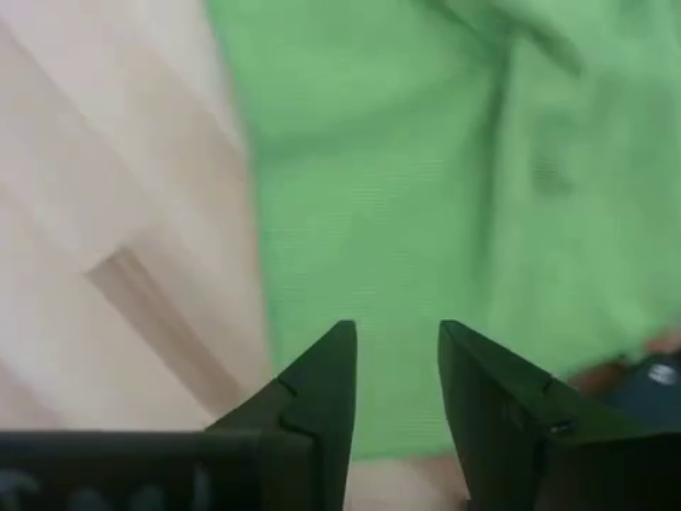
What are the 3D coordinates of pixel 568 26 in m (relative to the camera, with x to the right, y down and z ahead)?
(0.105, -0.105, 0.207)

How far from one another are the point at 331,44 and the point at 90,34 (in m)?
0.103

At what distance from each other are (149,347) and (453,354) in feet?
0.552

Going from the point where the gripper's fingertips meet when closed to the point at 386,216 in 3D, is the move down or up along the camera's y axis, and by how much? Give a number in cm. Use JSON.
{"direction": "up", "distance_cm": 3.7}

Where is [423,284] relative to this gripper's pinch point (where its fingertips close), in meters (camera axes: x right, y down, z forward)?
(0.025, -0.005, 0.109)

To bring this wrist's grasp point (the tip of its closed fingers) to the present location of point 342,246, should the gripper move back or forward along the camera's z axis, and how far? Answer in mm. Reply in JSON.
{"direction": "forward", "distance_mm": 104}

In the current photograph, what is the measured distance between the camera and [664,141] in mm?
215

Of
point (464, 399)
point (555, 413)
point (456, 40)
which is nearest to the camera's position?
point (555, 413)

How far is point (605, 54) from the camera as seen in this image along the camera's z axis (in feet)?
0.688

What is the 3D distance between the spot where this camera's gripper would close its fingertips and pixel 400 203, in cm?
11.3

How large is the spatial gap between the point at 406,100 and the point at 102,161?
0.137 m

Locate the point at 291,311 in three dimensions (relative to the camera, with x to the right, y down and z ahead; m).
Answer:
(-0.022, 0.026, 0.215)

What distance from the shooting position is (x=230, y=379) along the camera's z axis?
220 millimetres

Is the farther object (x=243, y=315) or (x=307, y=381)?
(x=243, y=315)

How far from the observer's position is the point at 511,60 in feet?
0.682

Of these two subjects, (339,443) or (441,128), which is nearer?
(339,443)

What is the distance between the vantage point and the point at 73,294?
212mm

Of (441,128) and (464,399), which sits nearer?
(464,399)

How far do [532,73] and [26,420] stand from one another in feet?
0.936

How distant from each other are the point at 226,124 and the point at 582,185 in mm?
168

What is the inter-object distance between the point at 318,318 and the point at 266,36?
12.7 centimetres

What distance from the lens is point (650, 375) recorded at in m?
0.218

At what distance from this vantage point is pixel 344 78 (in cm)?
20.4

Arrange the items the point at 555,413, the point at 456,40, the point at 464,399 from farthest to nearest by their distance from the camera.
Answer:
the point at 456,40 → the point at 464,399 → the point at 555,413

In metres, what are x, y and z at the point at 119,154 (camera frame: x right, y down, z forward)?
(-0.097, -0.045, 0.205)

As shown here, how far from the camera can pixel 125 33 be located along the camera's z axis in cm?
19.9

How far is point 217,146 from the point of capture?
0.678 ft
